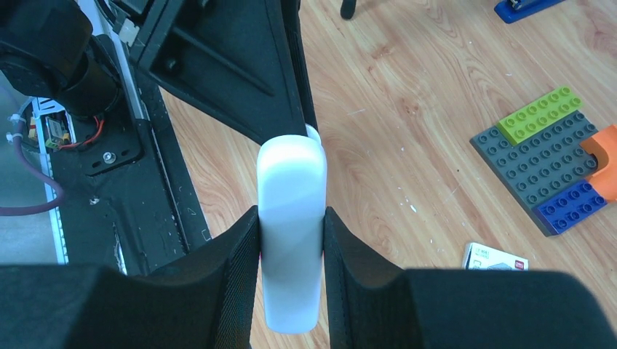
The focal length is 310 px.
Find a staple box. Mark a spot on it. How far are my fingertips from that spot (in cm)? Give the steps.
Where the fingertips would meet: at (293, 213), depth ≈ 14.9 cm
Staple box: at (495, 256), depth ≈ 30.4 cm
Forward = object depth − fingertip depth = 30.4 − 14.9 = 15.5 cm
Right of the fingertips ≈ 19.2 cm
Down from the fingertips ≈ 6.3 cm
Distance = √(forward² + right² + down²) = √(15.5² + 19.2² + 6.3²) = 25.5 cm
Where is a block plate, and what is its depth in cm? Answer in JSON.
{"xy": [535, 163], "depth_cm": 33.8}
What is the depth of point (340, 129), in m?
0.374
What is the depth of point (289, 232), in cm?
13.1
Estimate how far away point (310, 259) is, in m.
0.138
